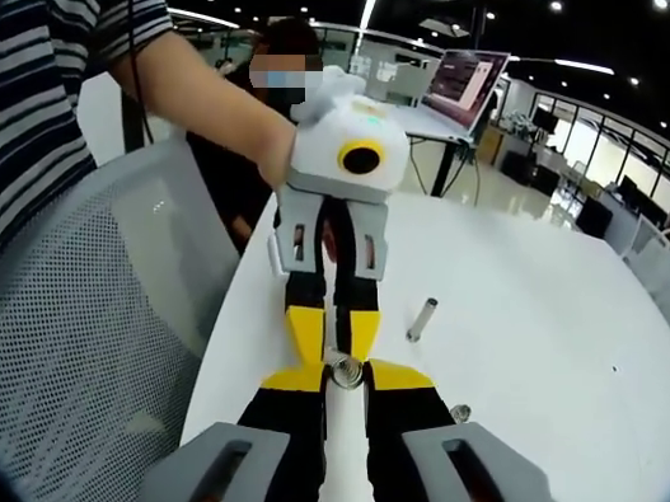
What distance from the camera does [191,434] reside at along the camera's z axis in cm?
15.7

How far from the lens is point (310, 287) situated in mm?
161

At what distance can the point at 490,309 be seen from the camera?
1.062ft

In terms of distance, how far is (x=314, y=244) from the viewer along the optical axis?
0.173 metres

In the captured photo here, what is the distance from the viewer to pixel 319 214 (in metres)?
0.185

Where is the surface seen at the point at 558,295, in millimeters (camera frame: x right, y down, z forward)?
(414, 85, 367)

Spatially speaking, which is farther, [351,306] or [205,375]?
[205,375]

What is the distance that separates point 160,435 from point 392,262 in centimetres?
35.6

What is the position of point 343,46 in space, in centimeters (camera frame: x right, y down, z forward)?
(16.4, -402.4, 418.4)

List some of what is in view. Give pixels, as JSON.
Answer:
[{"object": "mesh chair", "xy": [85, 325]}]

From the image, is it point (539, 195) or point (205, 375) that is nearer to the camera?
point (205, 375)

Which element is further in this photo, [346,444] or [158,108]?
[158,108]

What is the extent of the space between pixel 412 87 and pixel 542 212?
3224 mm

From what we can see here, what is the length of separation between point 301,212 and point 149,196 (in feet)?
0.522

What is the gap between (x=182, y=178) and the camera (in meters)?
0.250

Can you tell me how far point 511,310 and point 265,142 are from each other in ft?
1.261

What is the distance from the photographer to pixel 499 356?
0.855 ft

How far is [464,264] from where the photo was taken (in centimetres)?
40.0
